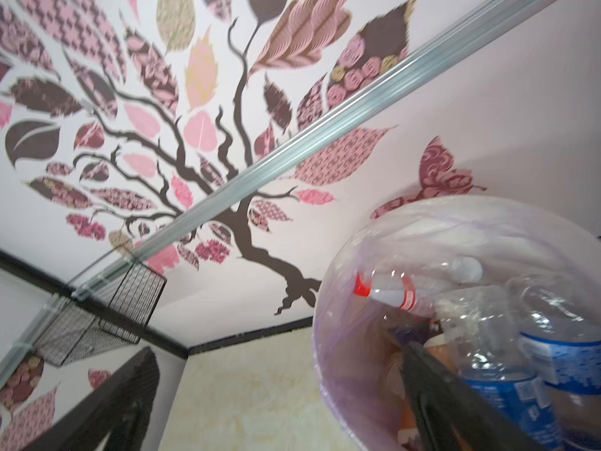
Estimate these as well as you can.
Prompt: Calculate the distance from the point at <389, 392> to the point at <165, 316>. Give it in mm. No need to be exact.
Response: Approximately 719mm.

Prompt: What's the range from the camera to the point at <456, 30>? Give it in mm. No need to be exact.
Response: Approximately 280mm.

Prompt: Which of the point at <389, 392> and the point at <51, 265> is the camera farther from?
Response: The point at <51, 265>.

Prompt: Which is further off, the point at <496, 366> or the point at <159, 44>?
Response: The point at <159, 44>.

